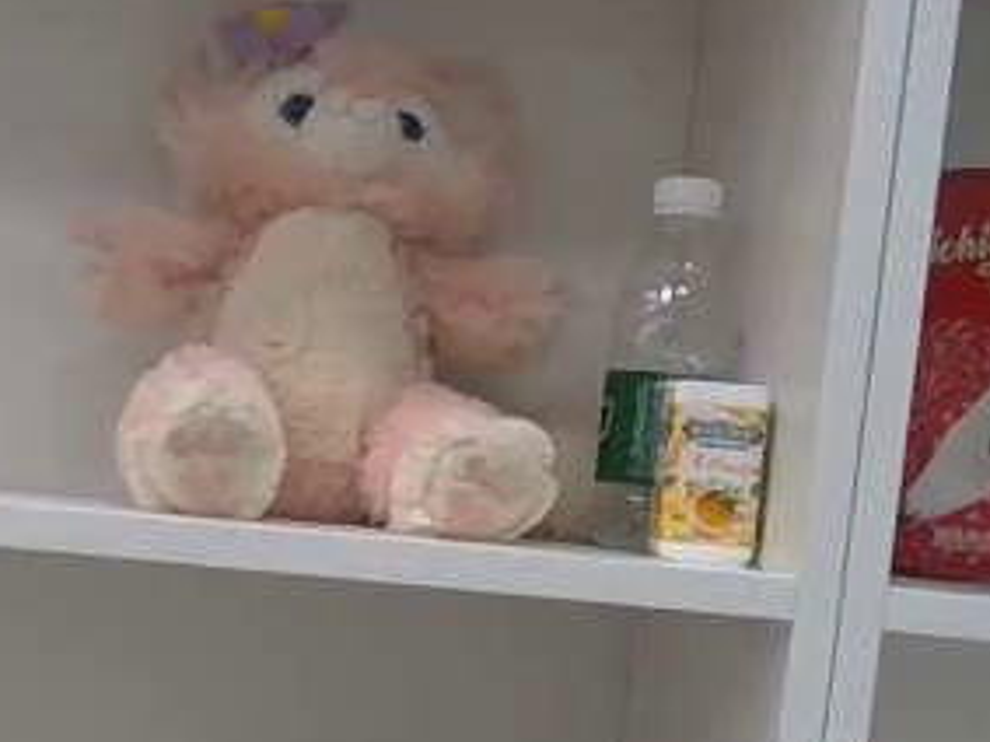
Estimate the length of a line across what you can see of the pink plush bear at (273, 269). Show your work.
True size ~ 22.0 cm
Edges: (96, 269), (543, 269)
Size in pixels = 543 - 96 = 447 px
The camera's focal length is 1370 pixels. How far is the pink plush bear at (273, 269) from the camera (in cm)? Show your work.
Distance = focal length * true size / size in pixels = 1370 * 22.0 / 447 = 67.4 cm
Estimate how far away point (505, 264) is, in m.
0.682
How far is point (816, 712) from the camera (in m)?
0.561
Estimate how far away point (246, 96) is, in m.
0.682
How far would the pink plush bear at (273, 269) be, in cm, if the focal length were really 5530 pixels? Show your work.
Distance = focal length * true size / size in pixels = 5530 * 22.0 / 447 = 272.2 cm
